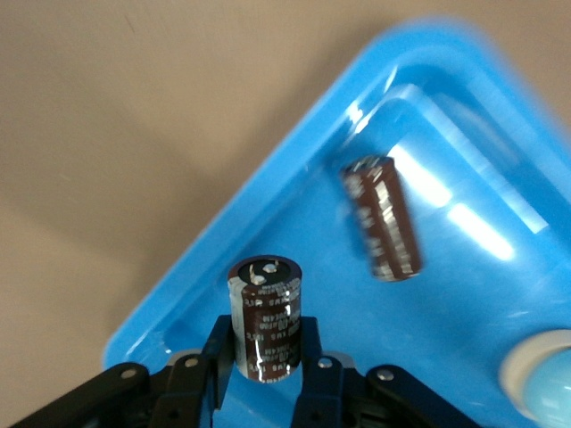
Camera distance of the blue tray located at x=267, y=191? It may not be in the frame, in which case answer 'not visible'.
0.162 meters.
Locate the upright capacitor with one point. It may not be in the frame, in which case answer 'not visible'.
x=265, y=318
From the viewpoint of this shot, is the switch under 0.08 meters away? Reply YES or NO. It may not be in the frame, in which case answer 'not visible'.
not visible
